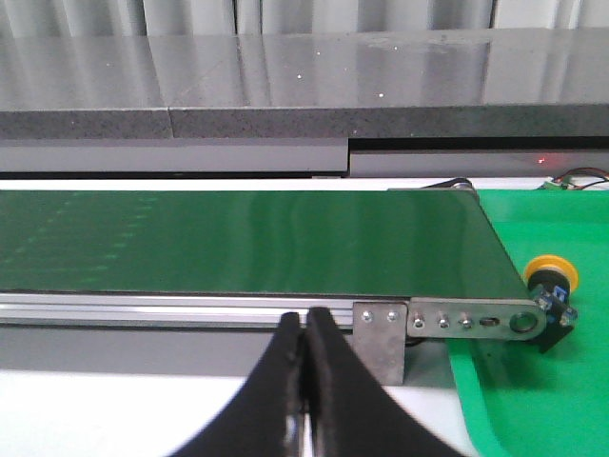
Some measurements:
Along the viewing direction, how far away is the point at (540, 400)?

Around 30.0 centimetres.

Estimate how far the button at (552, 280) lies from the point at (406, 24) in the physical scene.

Around 88.6 centimetres.

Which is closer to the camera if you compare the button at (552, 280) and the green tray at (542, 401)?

The green tray.

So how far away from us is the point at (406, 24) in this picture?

Around 108.7 centimetres.

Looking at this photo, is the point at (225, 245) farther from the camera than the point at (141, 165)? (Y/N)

N.

